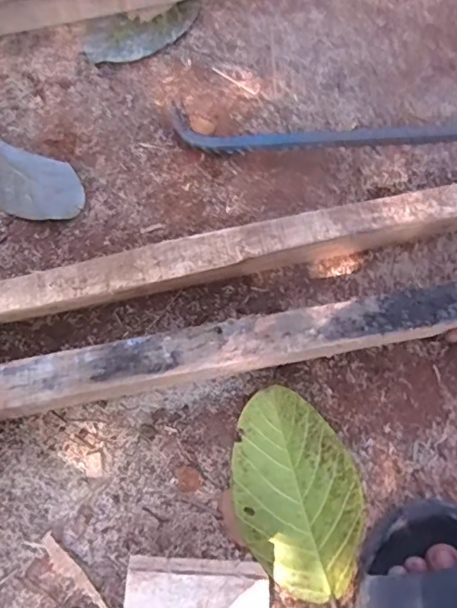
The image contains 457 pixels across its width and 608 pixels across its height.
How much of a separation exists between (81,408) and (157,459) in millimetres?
90

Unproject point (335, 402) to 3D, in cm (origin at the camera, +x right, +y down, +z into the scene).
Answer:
(10.6, 9.7, 53.1)

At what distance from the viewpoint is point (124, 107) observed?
0.591 m

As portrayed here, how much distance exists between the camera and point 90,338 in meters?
0.523

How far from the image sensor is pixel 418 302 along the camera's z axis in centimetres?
49.0

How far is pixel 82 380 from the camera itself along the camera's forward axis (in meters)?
0.442

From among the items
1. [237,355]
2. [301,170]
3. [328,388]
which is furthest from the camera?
[301,170]

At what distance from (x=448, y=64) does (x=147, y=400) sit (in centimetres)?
55.1

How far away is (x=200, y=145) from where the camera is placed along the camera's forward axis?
0.581m

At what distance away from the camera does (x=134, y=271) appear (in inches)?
18.86

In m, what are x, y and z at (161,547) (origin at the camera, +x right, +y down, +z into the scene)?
(-0.063, 0.223, 0.487)

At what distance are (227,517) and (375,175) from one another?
15.92 inches

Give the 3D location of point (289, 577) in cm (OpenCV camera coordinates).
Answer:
(5.3, 24.5, 48.6)

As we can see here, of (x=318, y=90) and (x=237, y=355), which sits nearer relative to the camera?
(x=237, y=355)

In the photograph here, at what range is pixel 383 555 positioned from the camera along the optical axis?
19.22 inches

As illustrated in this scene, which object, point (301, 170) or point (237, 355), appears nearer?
point (237, 355)

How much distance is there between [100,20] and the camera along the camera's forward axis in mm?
608

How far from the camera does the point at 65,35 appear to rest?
1.988ft

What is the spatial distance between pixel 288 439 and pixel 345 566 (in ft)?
0.395

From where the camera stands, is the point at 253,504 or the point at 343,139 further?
the point at 343,139

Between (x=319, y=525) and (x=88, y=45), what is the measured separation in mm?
588

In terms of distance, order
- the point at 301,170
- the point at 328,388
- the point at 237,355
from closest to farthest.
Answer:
the point at 237,355, the point at 328,388, the point at 301,170

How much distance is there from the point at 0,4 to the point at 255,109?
0.322 metres
